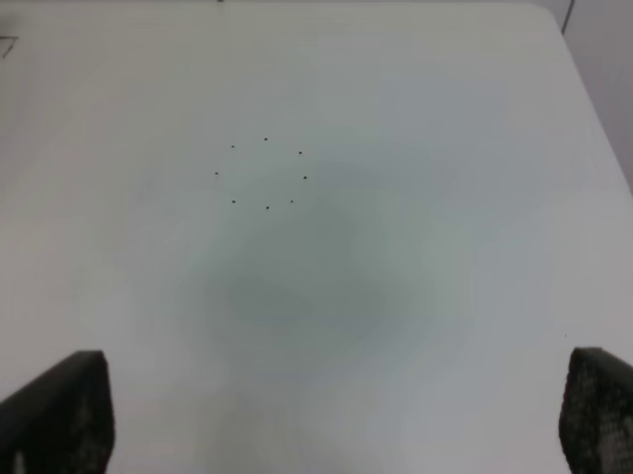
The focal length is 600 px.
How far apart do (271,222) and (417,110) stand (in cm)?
20.4

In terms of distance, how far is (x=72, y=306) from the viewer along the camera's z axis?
17.14 inches

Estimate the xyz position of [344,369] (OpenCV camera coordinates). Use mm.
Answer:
(18, 90, 410)

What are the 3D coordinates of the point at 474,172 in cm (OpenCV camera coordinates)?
(13.9, -5.9, 54.0)

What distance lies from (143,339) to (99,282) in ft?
0.205

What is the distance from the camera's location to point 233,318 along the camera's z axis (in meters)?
0.434

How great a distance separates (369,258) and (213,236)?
0.126 metres

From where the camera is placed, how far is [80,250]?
0.468 m

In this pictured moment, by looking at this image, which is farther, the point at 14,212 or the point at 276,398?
the point at 14,212

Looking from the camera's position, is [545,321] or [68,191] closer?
[545,321]

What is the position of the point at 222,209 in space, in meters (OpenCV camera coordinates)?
(-0.080, -0.023, 0.501)

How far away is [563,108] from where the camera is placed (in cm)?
60.3

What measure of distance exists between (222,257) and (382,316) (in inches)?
5.20

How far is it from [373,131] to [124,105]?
0.787 ft

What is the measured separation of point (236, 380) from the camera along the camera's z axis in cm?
40.3

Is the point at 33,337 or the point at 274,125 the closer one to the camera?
the point at 33,337

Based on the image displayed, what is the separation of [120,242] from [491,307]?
0.945 ft

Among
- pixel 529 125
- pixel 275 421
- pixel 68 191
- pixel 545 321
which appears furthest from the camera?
pixel 529 125

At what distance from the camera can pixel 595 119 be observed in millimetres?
597

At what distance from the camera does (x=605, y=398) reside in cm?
10.3

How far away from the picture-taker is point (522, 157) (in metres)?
0.555

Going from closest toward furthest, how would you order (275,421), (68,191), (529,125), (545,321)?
(275,421) < (545,321) < (68,191) < (529,125)

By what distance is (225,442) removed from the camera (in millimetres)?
376
